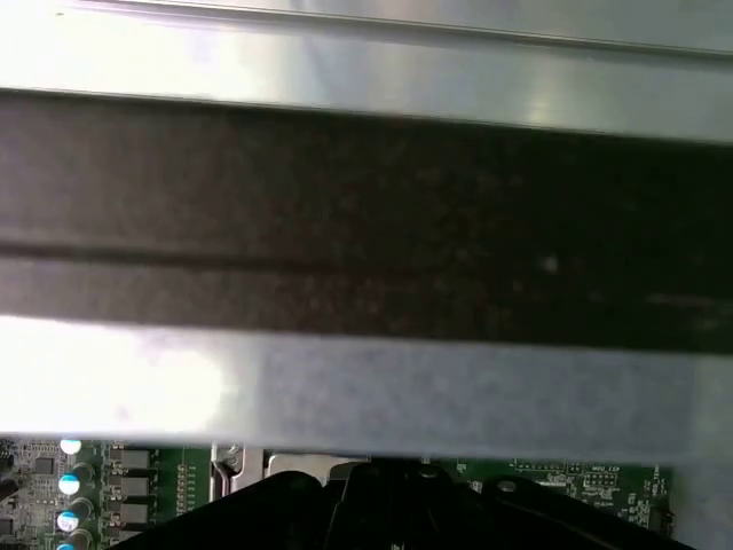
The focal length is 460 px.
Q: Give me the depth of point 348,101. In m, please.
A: 0.192 meters.
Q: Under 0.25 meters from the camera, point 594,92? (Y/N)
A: Y.
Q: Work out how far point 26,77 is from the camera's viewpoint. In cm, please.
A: 19.3 centimeters.
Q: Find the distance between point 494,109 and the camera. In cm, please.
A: 19.3 centimeters.
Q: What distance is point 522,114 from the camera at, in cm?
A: 19.3 centimeters.
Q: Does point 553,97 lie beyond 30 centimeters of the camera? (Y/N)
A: N.
